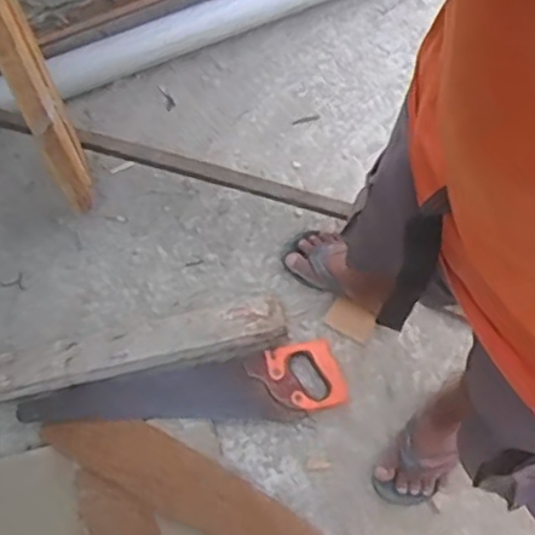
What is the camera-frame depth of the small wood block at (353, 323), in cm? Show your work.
Opposite edges: (330, 306), (374, 329)
True size parallel to the image plane ≈ 8.2 cm
Size in pixels = √((374 − 330)² + (329 − 306)²) = 50 px
Focal length ≈ 730 px
Depth = focal length × true size ÷ size in pixels = 730 × 8.2 ÷ 50 = 119.7 cm
